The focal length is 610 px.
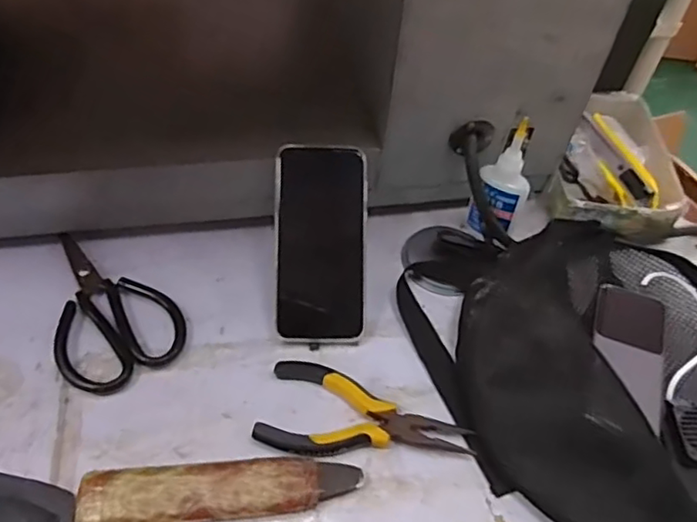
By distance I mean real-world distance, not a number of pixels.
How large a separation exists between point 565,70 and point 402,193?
17.3 centimetres

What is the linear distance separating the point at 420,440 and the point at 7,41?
52.8cm

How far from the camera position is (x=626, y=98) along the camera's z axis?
0.687 metres

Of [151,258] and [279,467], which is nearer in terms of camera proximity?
[279,467]

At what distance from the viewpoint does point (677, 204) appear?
58.3 cm

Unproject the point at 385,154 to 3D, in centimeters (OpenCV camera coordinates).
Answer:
(3.3, -9.4, 54.3)

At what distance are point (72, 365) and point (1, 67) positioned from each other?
11.32 inches

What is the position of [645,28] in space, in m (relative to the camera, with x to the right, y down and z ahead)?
(0.311, -0.244, 0.651)

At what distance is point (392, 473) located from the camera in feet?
1.448

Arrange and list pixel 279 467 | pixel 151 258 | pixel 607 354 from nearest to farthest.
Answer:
pixel 279 467 → pixel 607 354 → pixel 151 258

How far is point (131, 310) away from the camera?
510mm

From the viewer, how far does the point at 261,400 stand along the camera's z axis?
0.474 metres

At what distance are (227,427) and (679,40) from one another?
254.5cm

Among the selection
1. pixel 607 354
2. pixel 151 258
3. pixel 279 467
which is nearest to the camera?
pixel 279 467

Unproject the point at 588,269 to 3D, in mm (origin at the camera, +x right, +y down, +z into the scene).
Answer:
(214, 8, 552)

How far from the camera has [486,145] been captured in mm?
551

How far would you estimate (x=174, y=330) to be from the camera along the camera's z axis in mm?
503

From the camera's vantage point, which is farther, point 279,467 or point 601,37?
point 601,37

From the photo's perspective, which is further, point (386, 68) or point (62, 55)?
point (62, 55)

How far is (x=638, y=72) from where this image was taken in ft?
2.270

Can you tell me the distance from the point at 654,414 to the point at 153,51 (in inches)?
21.79

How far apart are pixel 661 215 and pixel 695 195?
112.5 cm

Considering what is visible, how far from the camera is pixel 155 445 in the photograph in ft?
1.451
